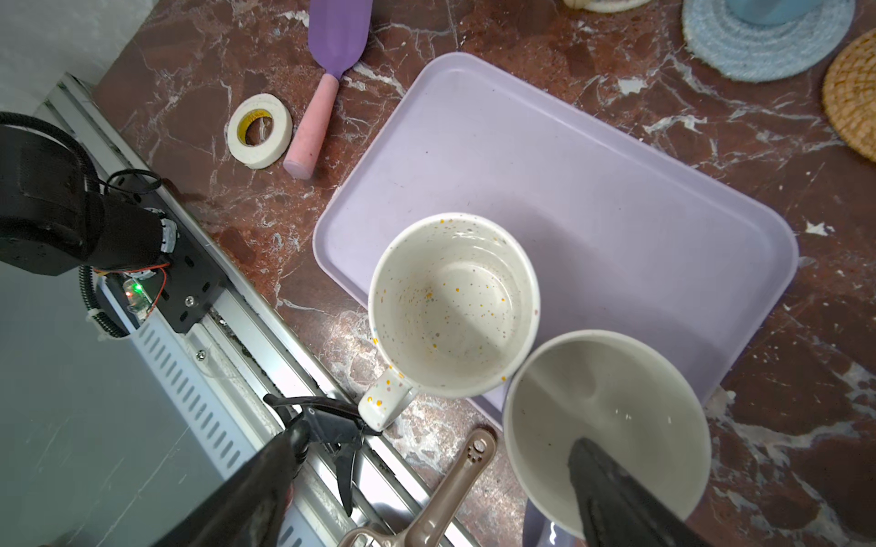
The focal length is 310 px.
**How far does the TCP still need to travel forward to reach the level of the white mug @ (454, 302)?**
5.9 inches

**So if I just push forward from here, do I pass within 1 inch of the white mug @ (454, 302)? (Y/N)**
N

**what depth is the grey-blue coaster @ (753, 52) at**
9.0 inches

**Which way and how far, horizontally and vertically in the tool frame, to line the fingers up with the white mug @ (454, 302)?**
right 1.0 inches / down 1.6 inches

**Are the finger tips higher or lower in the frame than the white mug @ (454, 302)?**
lower

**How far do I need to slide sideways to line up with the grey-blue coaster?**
right 9.7 inches

